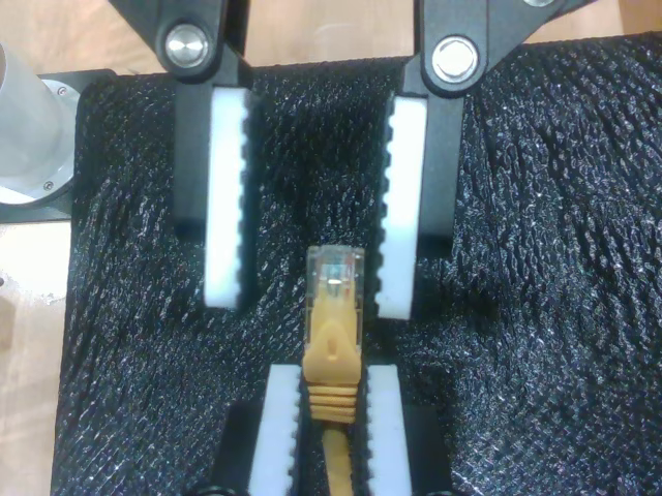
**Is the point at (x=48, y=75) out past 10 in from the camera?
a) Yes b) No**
a

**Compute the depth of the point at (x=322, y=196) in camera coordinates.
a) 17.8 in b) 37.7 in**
a

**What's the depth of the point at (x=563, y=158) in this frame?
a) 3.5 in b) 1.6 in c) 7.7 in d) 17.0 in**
d

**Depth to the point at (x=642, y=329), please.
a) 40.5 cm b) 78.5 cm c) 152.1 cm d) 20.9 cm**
a

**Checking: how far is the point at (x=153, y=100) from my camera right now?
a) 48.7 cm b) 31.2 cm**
a

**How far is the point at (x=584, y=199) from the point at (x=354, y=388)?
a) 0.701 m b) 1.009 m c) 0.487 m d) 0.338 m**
d

